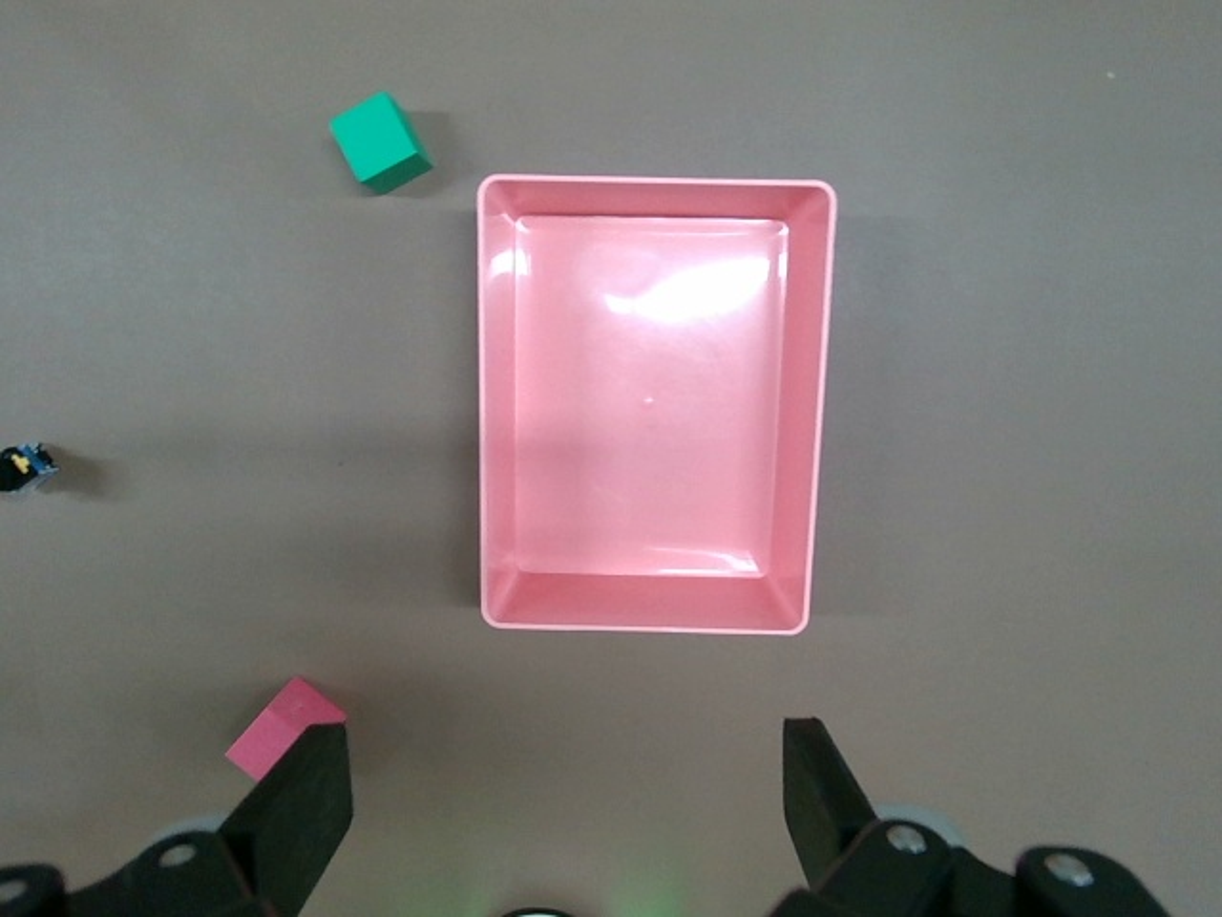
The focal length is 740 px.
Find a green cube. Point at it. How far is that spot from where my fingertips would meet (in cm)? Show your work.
Where the fingertips would meet: pixel (566, 730), depth ≈ 16.4 cm
Green cube: pixel (384, 151), depth ≈ 53.7 cm
Ahead = object depth - fingertip depth = 53.7 - 16.4 = 37.3 cm
Right of the fingertips ≈ -15.7 cm
Down from the fingertips ≈ -28.6 cm
Straight-line distance = √(ahead² + right² + down²) = √(37.3² + (-15.7)² + (-28.6)²) = 49.6 cm
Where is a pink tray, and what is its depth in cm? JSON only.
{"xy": [655, 306], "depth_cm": 59.9}
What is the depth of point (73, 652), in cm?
66.2
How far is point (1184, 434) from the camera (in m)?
0.611
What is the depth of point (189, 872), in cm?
9.9
